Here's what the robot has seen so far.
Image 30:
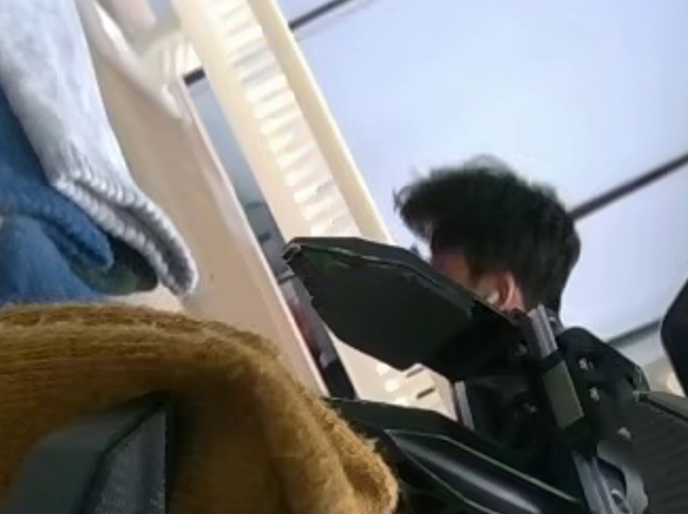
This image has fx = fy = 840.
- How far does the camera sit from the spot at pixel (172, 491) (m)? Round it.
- around 0.10 metres
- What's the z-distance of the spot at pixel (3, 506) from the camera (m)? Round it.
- around 0.07 metres
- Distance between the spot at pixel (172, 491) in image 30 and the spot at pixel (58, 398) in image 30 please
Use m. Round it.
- around 0.02 metres
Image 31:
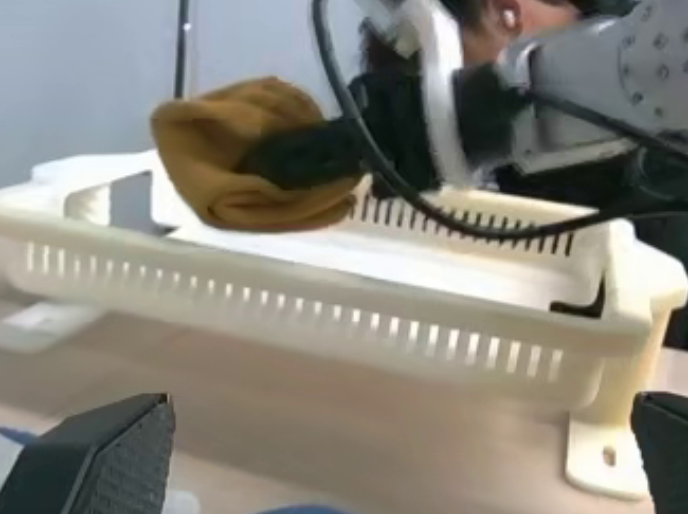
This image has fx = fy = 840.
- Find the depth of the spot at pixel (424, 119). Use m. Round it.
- around 0.39 metres
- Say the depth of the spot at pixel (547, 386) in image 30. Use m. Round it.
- around 0.21 metres
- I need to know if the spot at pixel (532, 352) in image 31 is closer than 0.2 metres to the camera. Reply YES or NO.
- NO
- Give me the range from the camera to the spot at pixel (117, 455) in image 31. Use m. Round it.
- around 0.08 metres
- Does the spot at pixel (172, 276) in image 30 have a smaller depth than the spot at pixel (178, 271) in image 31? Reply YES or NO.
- YES
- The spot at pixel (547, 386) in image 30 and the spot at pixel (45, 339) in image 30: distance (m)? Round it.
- around 0.14 metres
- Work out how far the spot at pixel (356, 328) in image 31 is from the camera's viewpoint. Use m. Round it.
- around 0.38 metres
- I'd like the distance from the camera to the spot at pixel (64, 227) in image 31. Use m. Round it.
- around 0.41 metres
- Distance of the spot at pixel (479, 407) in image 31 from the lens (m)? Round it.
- around 0.48 metres
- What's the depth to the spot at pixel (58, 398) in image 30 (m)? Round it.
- around 0.10 metres
